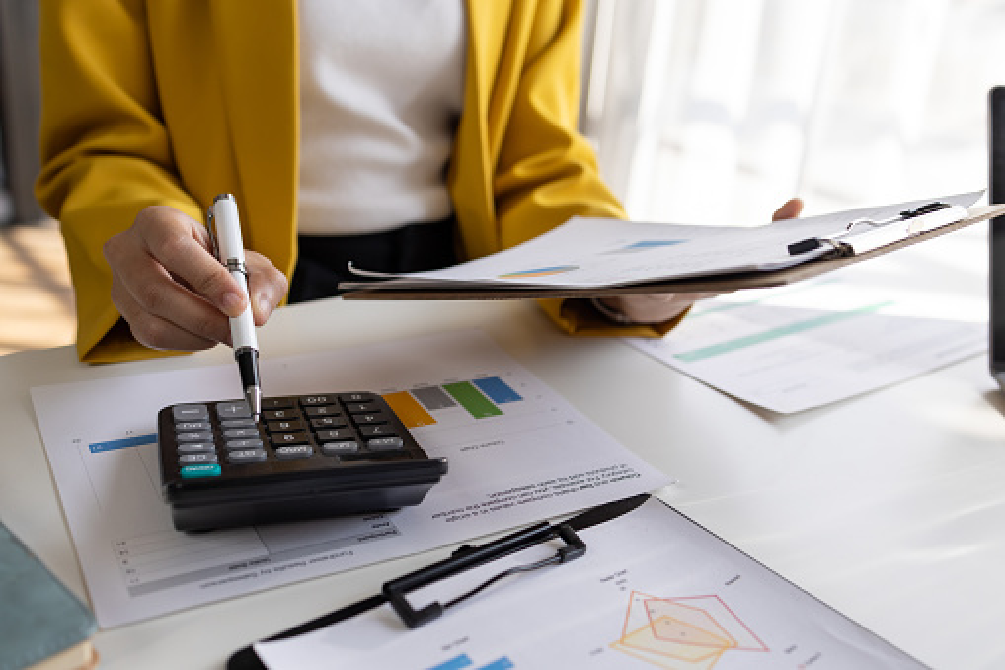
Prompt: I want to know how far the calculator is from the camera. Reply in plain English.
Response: The z-distance from the camera to the calculator is 69.0 cm.

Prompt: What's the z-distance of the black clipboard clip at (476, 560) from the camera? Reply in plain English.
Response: The depth at the black clipboard clip at (476, 560) is 66.1 cm.

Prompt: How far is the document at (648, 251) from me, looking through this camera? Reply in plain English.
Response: The picture puts the document at (648, 251) at a depth of 81.7 cm.

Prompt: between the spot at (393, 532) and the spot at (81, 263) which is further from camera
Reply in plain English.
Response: Seen from the camera, of the spot at (393, 532) and the spot at (81, 263) the further one is the spot at (81, 263).

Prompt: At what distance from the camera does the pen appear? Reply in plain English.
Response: The depth at the pen is 77.4 cm.

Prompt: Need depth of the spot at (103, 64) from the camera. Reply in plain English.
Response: From where the picture was taken, the spot at (103, 64) is about 103.1 cm away.

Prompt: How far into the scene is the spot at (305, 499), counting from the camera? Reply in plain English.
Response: The camera's distance to the spot at (305, 499) comes out to 67.7 cm.

